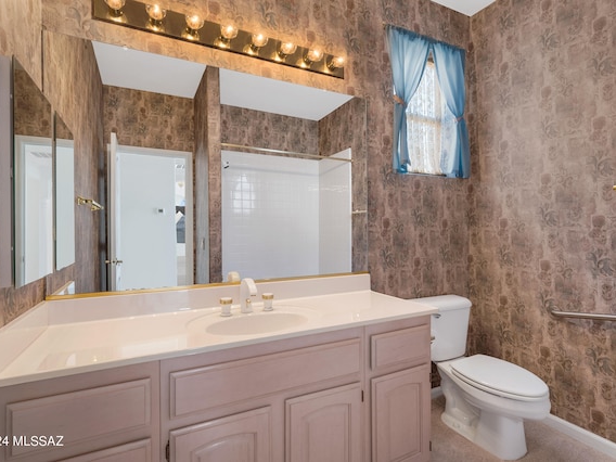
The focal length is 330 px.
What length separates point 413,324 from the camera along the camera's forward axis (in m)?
1.53

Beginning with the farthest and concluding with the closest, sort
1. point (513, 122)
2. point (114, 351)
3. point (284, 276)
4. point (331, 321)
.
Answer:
point (513, 122), point (284, 276), point (331, 321), point (114, 351)

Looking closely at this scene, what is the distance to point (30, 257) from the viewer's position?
41.6 inches

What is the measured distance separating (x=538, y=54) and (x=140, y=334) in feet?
8.76

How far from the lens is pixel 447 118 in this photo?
2.33 m

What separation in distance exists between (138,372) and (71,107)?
112cm

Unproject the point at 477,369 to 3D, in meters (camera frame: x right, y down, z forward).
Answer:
(0.96, 0.78, 1.82)

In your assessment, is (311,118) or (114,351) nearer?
(114,351)

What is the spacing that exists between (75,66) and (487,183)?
2.49m

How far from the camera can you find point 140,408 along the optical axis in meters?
1.01

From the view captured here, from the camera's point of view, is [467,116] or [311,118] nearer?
[311,118]

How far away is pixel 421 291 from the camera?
2264 millimetres

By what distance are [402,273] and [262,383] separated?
52.2 inches

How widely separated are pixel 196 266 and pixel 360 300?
34.4 inches

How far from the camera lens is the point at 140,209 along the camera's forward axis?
1.50 metres

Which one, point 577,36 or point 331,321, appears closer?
point 331,321

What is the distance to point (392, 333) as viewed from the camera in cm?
146

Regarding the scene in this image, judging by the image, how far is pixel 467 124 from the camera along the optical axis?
8.02ft

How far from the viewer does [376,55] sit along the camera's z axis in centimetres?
214

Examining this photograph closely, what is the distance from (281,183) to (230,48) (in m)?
0.75

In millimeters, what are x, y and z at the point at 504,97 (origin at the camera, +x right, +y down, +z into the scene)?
(1360, -923, 2217)

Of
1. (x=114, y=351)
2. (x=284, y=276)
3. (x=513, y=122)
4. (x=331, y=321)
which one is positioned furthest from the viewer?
(x=513, y=122)

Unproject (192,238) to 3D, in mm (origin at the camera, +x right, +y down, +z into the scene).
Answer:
(-557, 35, 1599)
